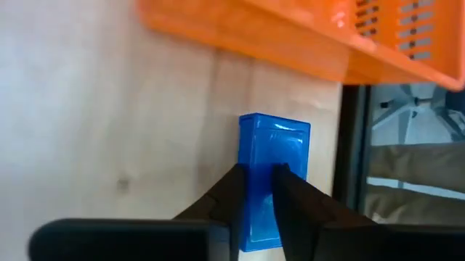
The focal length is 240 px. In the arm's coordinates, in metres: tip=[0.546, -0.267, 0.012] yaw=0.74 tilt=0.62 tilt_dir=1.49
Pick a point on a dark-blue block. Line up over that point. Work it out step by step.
Dark-blue block: at (275, 136)
Spot straight below the gripper: (256, 173)
Gap right in the image ~ 0.003 m
Gap up in the image ~ 0.016 m
Image right, in the arm's axes = (cos(yaw), sin(yaw)) = (cos(0.74), sin(0.74)) = (0.738, 0.674)
Image up, in the arm's axes = (-sin(yaw), cos(yaw)) = (-0.674, 0.738)
Move = gap right * image right + gap up * image up = 0.003 * (0.738, 0.674) + 0.016 * (-0.674, 0.738) = (-0.009, 0.014) m
Target = tip + move = (0.546, -0.267) + (-0.009, 0.014) = (0.537, -0.253) m
Distance to move = sqrt((-0.009)**2 + 0.014**2) = 0.017 m
Lined up already (within 0.02 m)? 0.017 < 0.02, so yes
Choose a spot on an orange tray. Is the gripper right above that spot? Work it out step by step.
Orange tray: at (356, 42)
Spot straight below the gripper: (256, 173)
Gap right in the image ~ 0.016 m
Gap up in the image ~ 0.049 m
Image right, in the arm's axes = (cos(yaw), sin(yaw)) = (cos(0.74), sin(0.74)) = (0.738, 0.674)
Image up, in the arm's axes = (-sin(yaw), cos(yaw)) = (-0.674, 0.738)
Move = gap right * image right + gap up * image up = 0.016 * (0.738, 0.674) + 0.049 * (-0.674, 0.738) = (-0.021, 0.047) m
Target = tip + move = (0.546, -0.267) + (-0.021, 0.047) = (0.525, -0.220) m
Distance to move = sqrt((-0.021)**2 + 0.047**2) = 0.051 m
Lined up (within 0.02 m)? 0.051 >= 0.02, so no
